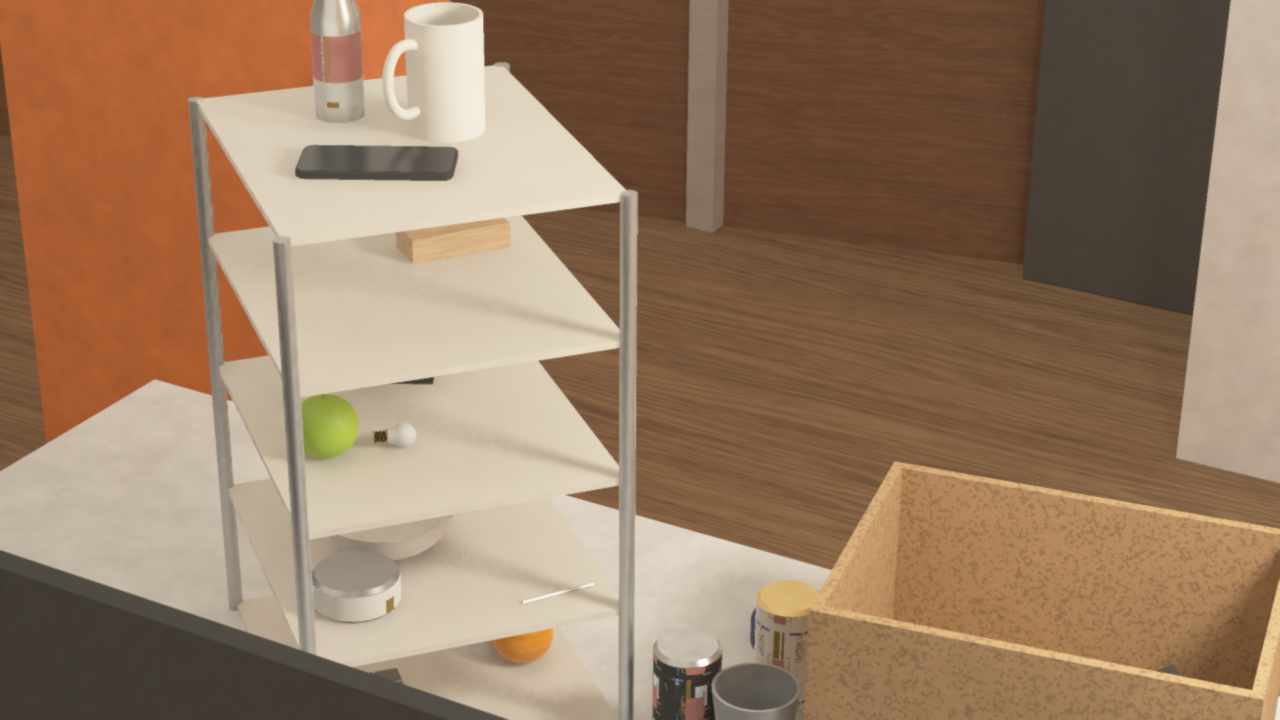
### Depth reading at the mug at (440, 73) (m)?
2.2 meters

### From where the camera is, is the can at (356, 586) the more distant one compared to pixel (43, 672)? Answer yes or no.
Yes

### Give me the depth of the bulb at (396, 435). Measure in m.
2.2 meters

